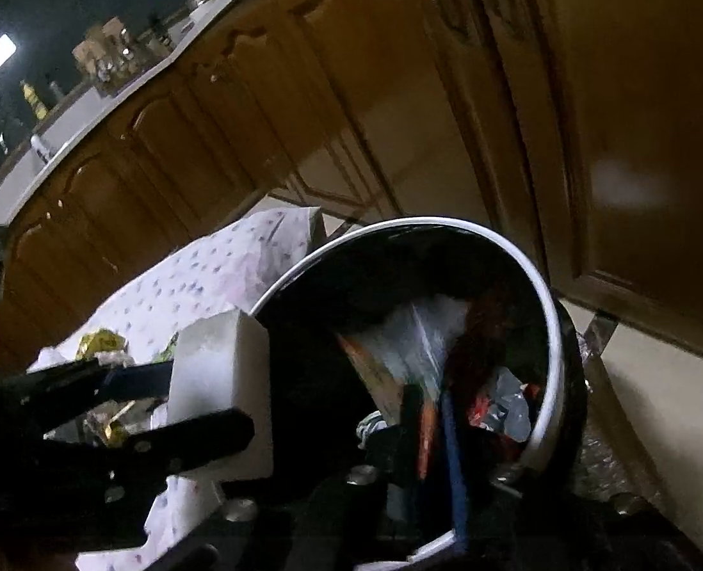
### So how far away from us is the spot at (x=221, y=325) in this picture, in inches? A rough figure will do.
7 inches

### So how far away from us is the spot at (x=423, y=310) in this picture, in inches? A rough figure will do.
10 inches

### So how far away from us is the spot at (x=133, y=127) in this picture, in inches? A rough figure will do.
50 inches

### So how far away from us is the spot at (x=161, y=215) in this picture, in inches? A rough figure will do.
57 inches

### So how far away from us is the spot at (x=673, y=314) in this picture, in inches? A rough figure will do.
18 inches

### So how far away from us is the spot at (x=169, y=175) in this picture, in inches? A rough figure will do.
56 inches

